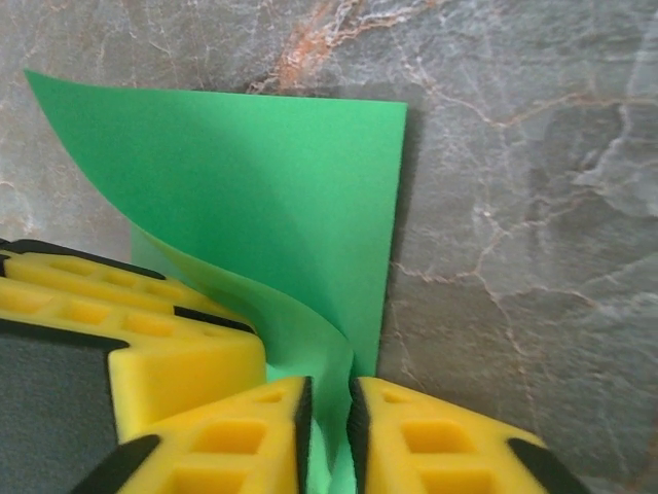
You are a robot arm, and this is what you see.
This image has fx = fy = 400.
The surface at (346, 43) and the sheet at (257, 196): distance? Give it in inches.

Best guess: 1.5in.

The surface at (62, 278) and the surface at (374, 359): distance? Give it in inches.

Best guess: 2.9in.

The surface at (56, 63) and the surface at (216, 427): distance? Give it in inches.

Best guess: 5.8in.

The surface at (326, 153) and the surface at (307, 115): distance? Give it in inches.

Best guess: 0.4in.

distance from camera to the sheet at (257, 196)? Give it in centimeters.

It's 9.5cm away.

